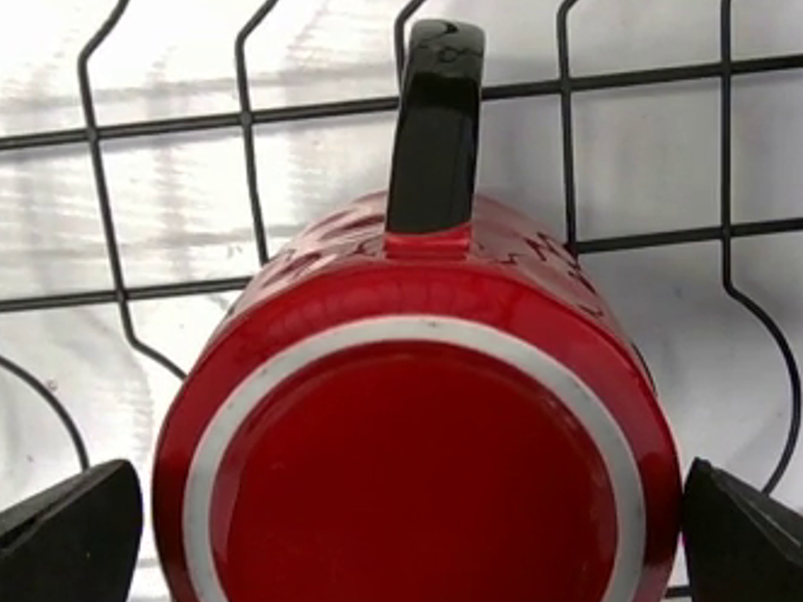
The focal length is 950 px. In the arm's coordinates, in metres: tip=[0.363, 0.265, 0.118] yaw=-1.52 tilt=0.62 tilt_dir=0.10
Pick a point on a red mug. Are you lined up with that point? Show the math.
Red mug: pixel (417, 547)
Spot straight below the gripper: (405, 489)
Offset right in the picture ≈ 0.002 m
Offset up in the picture ≈ -0.006 m
Picture right, in the arm's axes = (cos(yaw), sin(yaw)) = (cos(-1.52), sin(-1.52)) = (0.051, -0.999)
Picture up, in the arm's axes = (-sin(yaw), cos(yaw)) = (0.999, 0.051)
Move = offset right × picture right + offset up × picture up = 0.002 × (0.051, -0.999) + (-0.006) × (0.999, 0.051) = (-0.006, -0.002) m
Goal = tip + move = (0.363, 0.265) + (-0.006, -0.002) = (0.357, 0.263) m
Distance to move = √((-0.006)² + (-0.002)²) = 0.006 m
Lined up (within 0.02 m)? 0.006 < 0.02, so yes
